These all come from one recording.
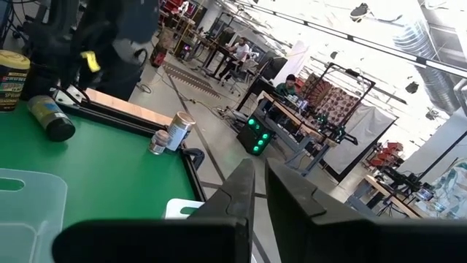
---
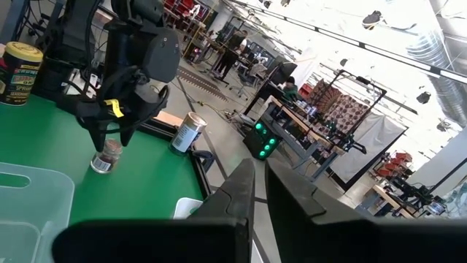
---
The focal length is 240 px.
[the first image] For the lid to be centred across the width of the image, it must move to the right.
